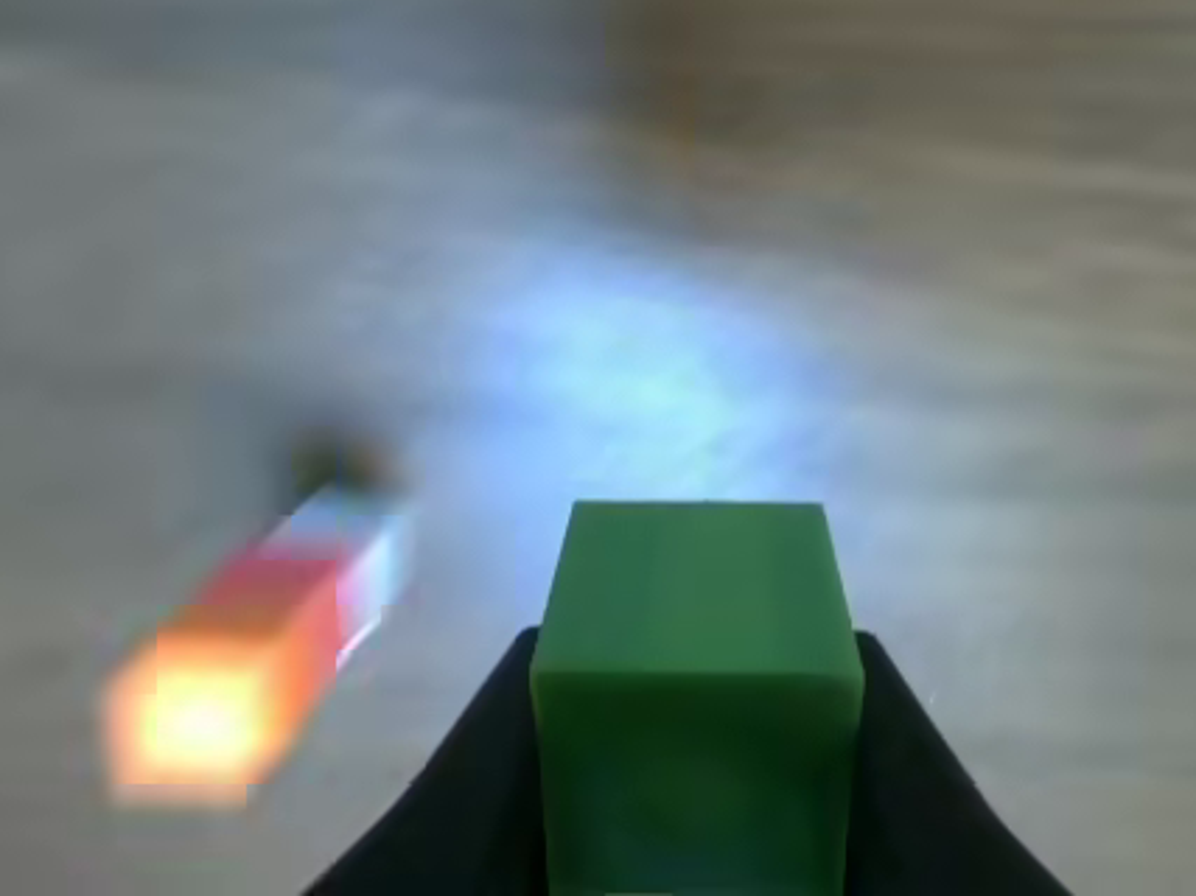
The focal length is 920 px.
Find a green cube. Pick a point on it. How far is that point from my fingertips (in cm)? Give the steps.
Where the fingertips would meet: at (693, 683), depth: about 9.9 cm
Green cube: at (698, 670), depth: about 7.7 cm
Forward = object depth - fingertip depth = 7.7 - 9.9 = -2.2 cm
Right of the fingertips: about 0.0 cm
Down from the fingertips: about -0.8 cm
Distance = sqrt(forward^2 + right^2 + down^2) = sqrt((-2.2)^2 + 0.0^2 + (-0.8)^2) = 2.3 cm
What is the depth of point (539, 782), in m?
0.09
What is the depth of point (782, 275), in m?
0.23
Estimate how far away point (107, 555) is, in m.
0.25
